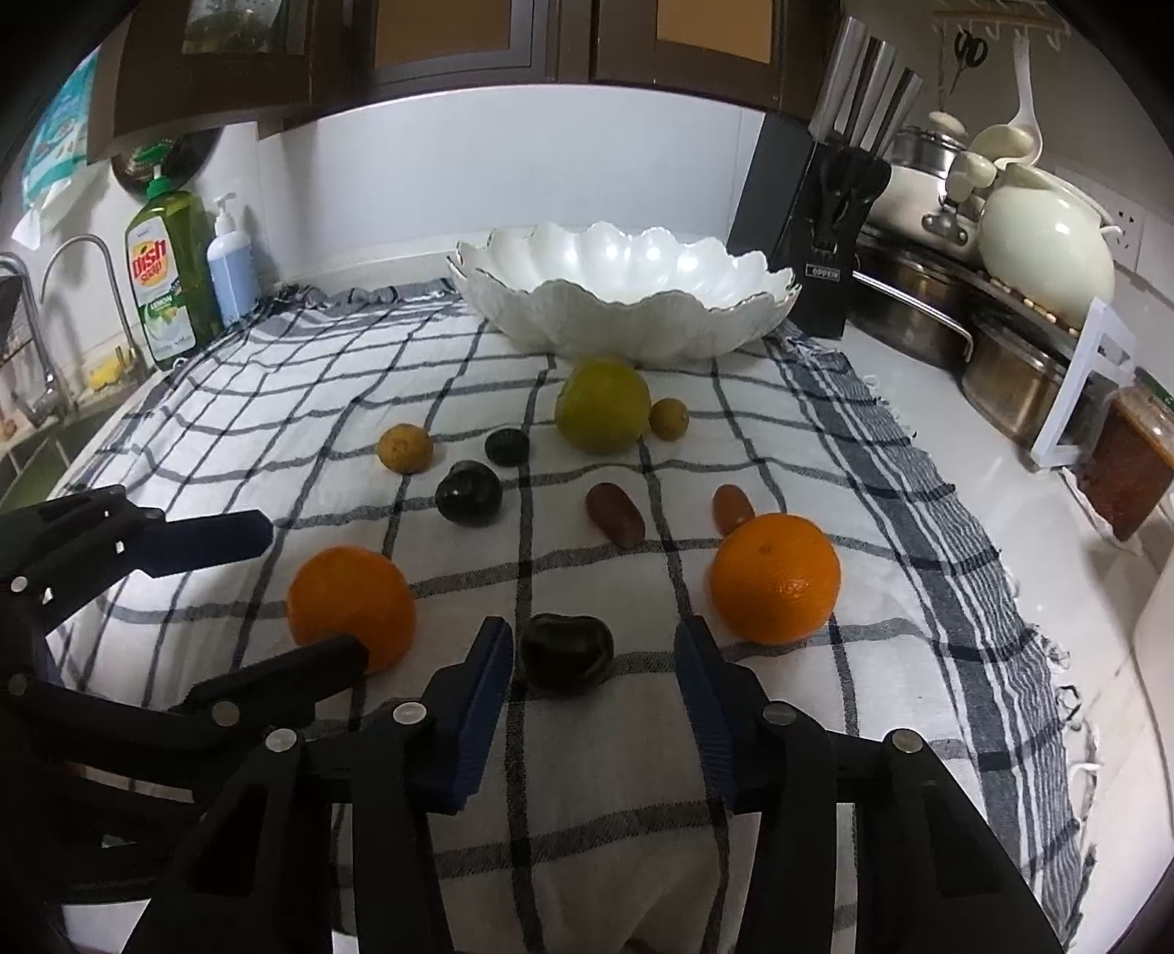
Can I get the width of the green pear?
Probably around 4.5 cm.
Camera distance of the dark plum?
I'd estimate 12.7 cm.
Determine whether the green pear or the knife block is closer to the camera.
That's the green pear.
